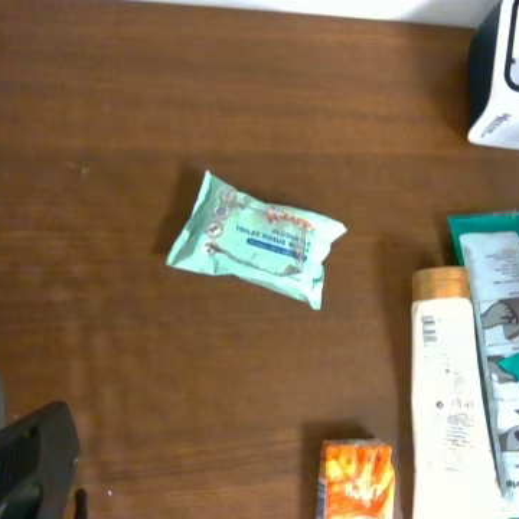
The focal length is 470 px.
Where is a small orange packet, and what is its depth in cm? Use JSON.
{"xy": [358, 473], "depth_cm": 35.8}
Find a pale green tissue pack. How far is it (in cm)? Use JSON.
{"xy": [253, 240], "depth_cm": 36.7}
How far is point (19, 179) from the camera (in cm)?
38.0
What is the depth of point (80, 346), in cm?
36.2
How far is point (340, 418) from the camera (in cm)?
38.8
